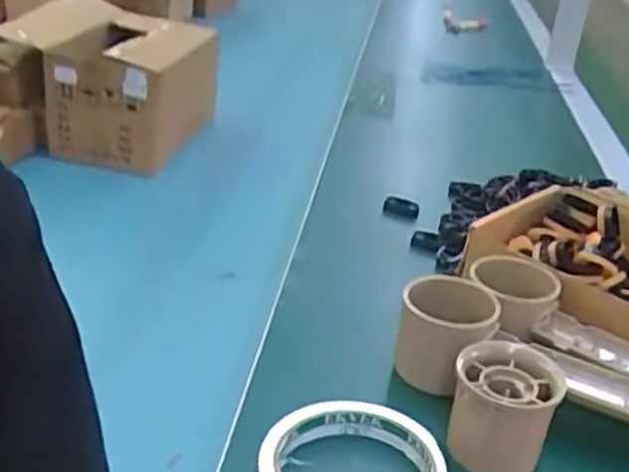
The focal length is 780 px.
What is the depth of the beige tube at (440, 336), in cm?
47.5
